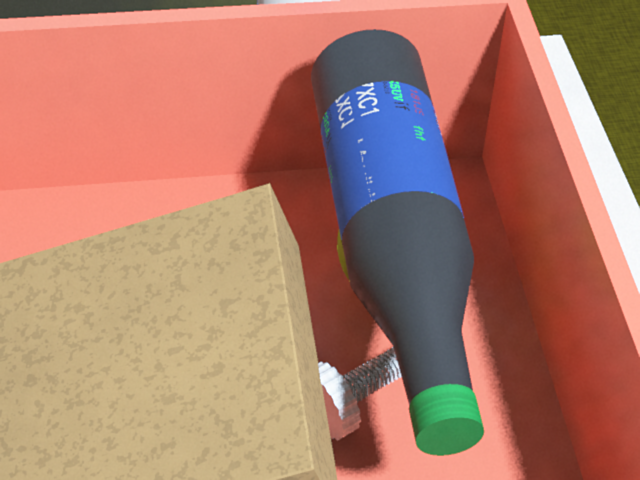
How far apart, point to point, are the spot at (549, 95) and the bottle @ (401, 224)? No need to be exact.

roughly 13 cm

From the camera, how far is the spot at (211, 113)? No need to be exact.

roughly 78 cm

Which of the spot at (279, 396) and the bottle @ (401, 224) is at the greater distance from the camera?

the bottle @ (401, 224)

